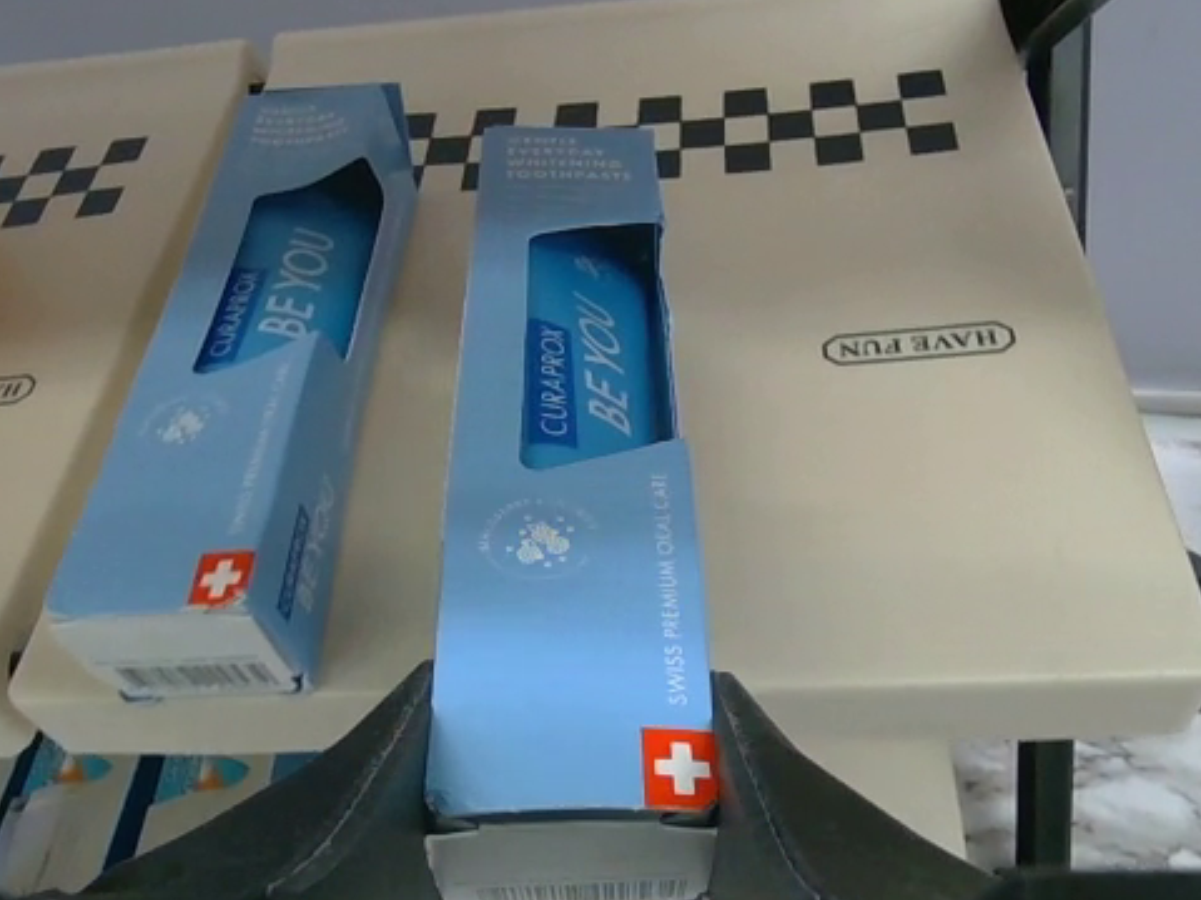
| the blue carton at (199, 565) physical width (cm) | 4 |
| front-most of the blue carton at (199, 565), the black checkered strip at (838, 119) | blue carton |
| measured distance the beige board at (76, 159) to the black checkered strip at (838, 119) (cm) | 23 |
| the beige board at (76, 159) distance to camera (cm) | 30 |
